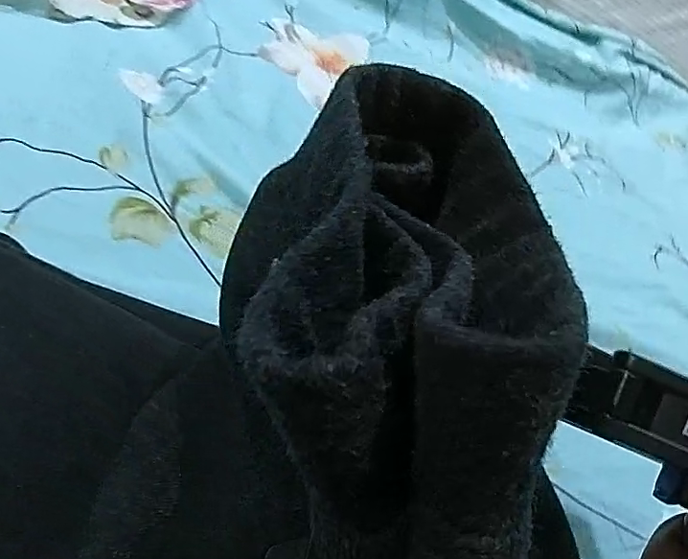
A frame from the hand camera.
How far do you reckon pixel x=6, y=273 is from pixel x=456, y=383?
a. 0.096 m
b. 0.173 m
b. 0.173 m

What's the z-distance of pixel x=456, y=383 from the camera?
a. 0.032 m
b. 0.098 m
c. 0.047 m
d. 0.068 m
d. 0.068 m

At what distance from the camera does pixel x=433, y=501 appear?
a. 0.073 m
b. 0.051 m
a. 0.073 m

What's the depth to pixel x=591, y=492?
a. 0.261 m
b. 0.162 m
a. 0.261 m

